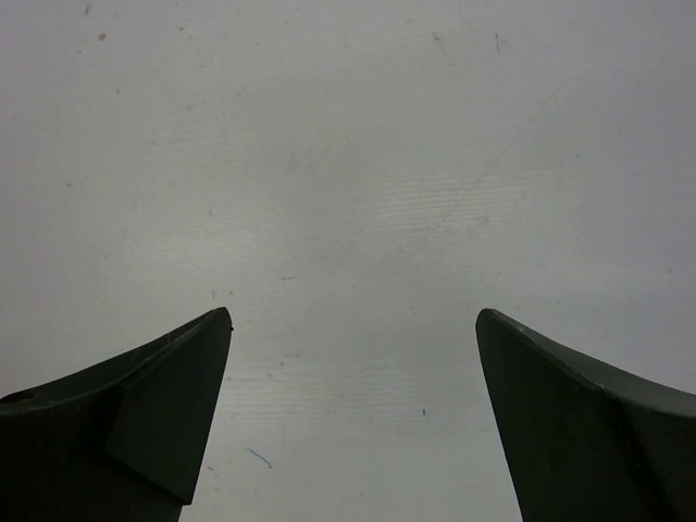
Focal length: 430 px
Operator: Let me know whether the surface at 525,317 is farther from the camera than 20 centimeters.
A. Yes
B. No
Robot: A
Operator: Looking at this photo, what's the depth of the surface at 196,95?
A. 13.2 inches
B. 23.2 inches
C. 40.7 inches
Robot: A
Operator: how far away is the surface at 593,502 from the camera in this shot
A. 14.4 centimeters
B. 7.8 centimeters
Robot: B
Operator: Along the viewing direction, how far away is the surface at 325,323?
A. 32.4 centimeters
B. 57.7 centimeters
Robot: A
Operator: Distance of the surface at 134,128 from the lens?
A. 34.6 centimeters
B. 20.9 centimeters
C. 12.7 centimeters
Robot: A
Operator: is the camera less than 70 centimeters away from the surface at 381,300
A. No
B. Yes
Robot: B
